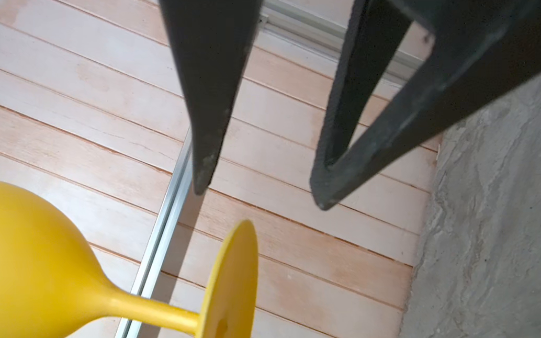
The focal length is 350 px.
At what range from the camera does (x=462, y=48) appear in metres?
0.081

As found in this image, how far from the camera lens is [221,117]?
0.290ft

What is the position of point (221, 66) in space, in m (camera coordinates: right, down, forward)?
(-0.011, -0.020, 0.075)

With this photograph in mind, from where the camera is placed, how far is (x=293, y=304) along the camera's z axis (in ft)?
1.788

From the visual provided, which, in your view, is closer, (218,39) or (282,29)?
(218,39)

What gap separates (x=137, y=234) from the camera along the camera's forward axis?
0.498m

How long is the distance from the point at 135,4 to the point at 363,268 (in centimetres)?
52.8

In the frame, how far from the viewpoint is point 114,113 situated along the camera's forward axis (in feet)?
1.707

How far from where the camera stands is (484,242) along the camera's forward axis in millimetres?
488

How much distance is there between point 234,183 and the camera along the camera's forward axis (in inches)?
21.89

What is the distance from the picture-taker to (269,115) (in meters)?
0.592

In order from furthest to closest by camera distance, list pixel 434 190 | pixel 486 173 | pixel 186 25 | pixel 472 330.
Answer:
pixel 434 190 → pixel 486 173 → pixel 472 330 → pixel 186 25

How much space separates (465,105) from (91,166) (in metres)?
0.515

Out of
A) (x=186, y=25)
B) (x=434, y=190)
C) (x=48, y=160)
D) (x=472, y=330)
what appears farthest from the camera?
(x=434, y=190)

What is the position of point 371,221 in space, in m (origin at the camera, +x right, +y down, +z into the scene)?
(0.151, 0.081, 0.599)

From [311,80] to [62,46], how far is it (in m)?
0.399

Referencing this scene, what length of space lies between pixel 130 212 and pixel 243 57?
0.481m

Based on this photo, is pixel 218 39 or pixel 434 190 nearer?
pixel 218 39

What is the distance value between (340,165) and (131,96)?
0.486m

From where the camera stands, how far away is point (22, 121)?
48.0cm

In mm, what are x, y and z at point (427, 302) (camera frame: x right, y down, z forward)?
(206, 174, 523)

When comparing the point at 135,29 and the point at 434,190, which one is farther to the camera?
the point at 434,190

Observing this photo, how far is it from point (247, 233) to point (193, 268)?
0.422 m
